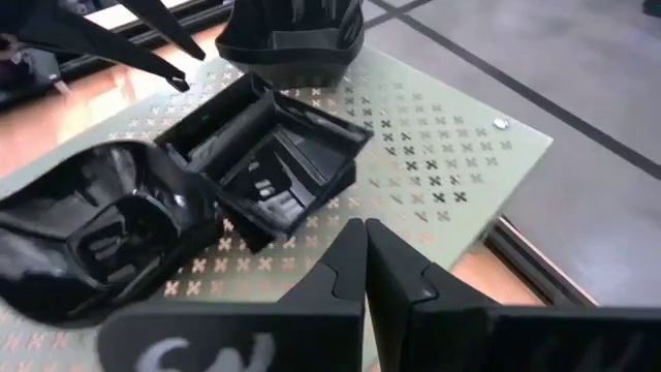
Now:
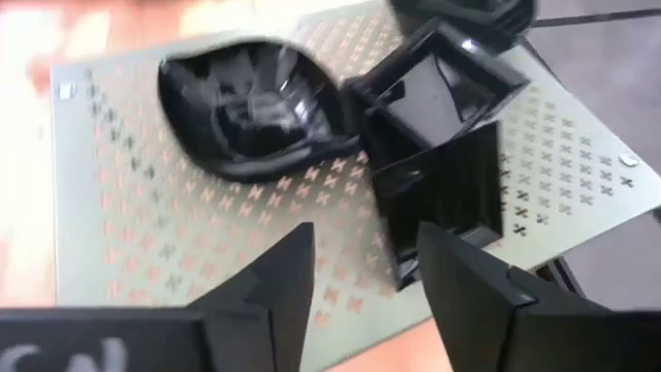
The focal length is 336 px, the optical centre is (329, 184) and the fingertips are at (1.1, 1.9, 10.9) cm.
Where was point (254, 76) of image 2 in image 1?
[97, 193]
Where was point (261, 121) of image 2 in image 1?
[124, 236]
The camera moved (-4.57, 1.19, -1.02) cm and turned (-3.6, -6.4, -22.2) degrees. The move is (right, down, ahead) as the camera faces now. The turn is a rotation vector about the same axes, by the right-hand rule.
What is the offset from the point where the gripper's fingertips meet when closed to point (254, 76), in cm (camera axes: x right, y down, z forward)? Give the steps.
In image 1: (97, 193)
Lens distortion: small
Corrected for the turn = (97, 193) rotated by (3.6, 6.4, 22.2) degrees = (163, 96)
Shift in x = 163 - 254 = -91 px
Pixels from centre = 163 - 329 = -166 px
Depth = (focal length · move right - pixels from centre · move ahead) / shift = (336 · (-4.57) - (-166) · (-1.02)) / (-91) = (-1535.52 - 169.32) / (-91) = -1704.84 / (-91) = 18.7 cm
Right of the camera = (x - centre x) · depth / focal length = (254 - 329) · 18.7 / 336 = -4.2 cm
Down from the camera = (y - centre y) · depth / focal length = (76 - 184) · 18.7 / 336 = -6.0 cm
From the fingertips = (right, down, depth) - fingertips = (-4.2, -6.0, 18.7) - (1.1, 1.9, 10.9) = (-5.3, -7.9, 7.8) cm
Would closing now pinch that exact spot? no
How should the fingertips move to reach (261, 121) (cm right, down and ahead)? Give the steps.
In image 1: (124, 236)
Lens distortion: small
Corrected for the turn = (124, 236) rotated by (3.6, 6.4, 22.2) degrees = (172, 143)
Shift in x = 172 - 261 = -89 px
Pixels from centre = 172 - 329 = -157 px
Depth = (focal length · move right - pixels from centre · move ahead) / shift = (336 · (-4.57) - (-157) · (-1.02)) / (-89) = (-1535.52 - 160.14) / (-89) = -1695.66 / (-89) = 19.1 cm
Right of the camera = (x - centre x) · depth / focal length = (261 - 329) · 19.1 / 336 = -3.9 cm
Down from the camera = (y - centre y) · depth / focal length = (121 - 184) · 19.1 / 336 = -3.6 cm
From the fingertips = (right, down, depth) - fingertips = (-3.9, -3.6, 19.1) - (1.1, 1.9, 10.9) = (-5.0, -5.5, 8.2) cm
Would closing now pinch that exact spot? no
